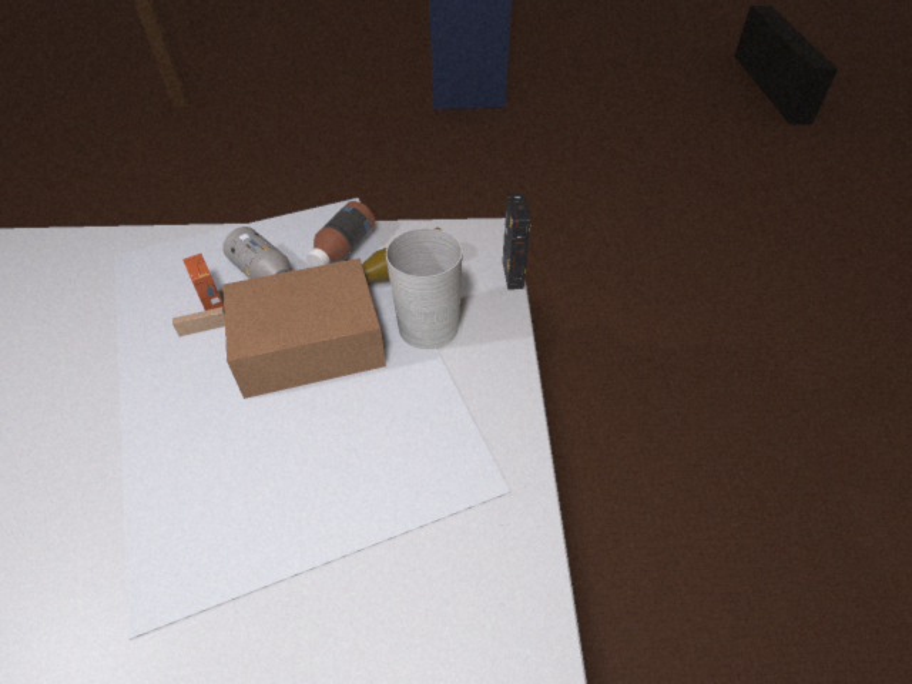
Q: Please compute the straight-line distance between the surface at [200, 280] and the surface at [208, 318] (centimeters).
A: 5.1
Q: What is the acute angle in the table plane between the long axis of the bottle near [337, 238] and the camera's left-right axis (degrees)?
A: 65
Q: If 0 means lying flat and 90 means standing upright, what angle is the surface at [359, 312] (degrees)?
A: 0
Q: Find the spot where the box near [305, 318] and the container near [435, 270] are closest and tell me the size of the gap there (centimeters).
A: 2.6
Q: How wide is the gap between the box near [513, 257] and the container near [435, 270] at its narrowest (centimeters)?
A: 8.7
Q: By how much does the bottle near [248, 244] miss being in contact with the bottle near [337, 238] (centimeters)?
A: 2.3
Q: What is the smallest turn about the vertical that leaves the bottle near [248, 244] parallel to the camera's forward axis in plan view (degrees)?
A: 44
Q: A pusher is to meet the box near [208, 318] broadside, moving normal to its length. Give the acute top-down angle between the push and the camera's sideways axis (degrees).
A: 72
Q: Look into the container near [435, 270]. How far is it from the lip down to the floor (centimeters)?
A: 12.5
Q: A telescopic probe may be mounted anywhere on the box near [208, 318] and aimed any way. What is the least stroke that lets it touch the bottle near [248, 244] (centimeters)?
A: 5.6
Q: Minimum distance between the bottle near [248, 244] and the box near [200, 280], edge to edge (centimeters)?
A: 3.7
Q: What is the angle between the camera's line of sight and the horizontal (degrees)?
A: 48
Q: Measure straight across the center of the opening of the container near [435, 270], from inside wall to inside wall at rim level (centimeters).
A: 8.6
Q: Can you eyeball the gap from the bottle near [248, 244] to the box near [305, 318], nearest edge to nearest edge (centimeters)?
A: 1.9
